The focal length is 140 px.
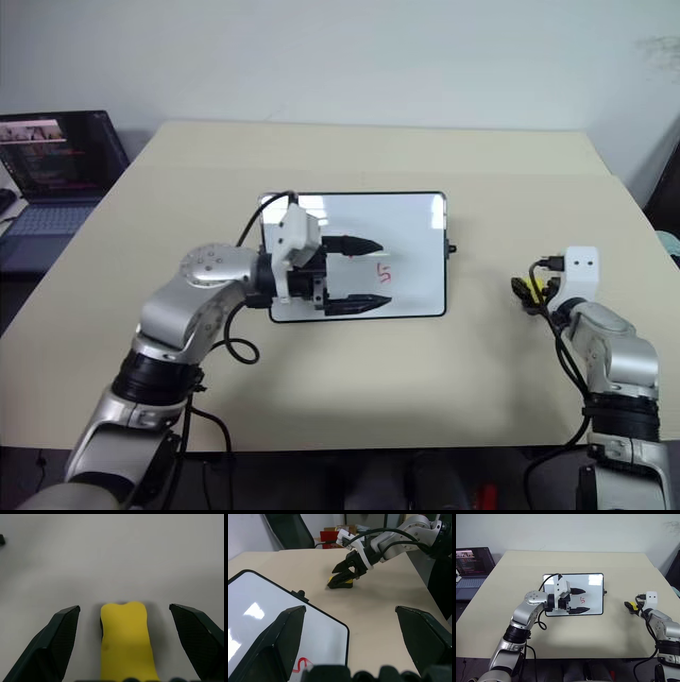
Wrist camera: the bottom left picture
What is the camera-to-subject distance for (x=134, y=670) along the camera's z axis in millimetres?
85

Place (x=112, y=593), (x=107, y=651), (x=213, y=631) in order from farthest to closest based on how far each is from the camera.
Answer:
1. (x=112, y=593)
2. (x=107, y=651)
3. (x=213, y=631)

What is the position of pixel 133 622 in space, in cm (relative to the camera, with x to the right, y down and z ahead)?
(1.7, 1.9, 10.2)

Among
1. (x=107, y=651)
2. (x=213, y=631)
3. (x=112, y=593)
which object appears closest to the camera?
(x=213, y=631)

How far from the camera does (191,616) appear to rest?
0.076 meters

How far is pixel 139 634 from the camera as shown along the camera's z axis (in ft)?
0.321

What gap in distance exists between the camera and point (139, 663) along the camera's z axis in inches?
3.47

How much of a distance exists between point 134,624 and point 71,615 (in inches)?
1.82

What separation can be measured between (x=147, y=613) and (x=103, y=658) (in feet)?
0.176

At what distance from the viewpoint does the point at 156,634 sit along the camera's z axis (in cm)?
11.2

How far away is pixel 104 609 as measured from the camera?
109 mm

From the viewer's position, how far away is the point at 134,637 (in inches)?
3.80

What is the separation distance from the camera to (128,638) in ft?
0.314

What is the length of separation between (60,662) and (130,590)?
8.7 centimetres

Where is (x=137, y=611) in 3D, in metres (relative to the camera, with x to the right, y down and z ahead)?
(0.022, 0.010, 0.108)

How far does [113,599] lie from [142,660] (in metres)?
0.058

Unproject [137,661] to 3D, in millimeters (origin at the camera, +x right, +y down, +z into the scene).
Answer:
(18, 41, 88)

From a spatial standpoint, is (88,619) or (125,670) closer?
(125,670)

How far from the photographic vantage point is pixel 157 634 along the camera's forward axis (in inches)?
4.39

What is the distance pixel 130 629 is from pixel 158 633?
2.8 cm

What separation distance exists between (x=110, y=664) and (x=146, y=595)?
0.068 metres

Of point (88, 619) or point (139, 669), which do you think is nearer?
point (139, 669)

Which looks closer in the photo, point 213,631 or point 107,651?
point 213,631
